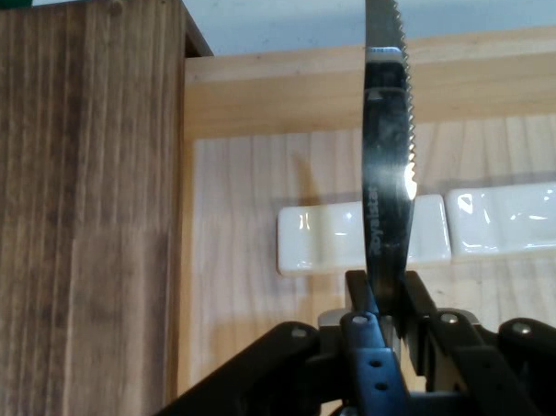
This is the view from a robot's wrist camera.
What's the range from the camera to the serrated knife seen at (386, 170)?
Looks like 6.4 inches.
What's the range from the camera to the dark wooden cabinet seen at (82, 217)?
Looks like 11.4 inches.
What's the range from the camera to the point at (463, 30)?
Looks like 16.3 inches.
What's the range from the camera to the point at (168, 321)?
Looks like 10.6 inches.
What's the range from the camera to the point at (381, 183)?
Looks like 6.4 inches.
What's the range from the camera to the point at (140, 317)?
Looks like 10.7 inches.
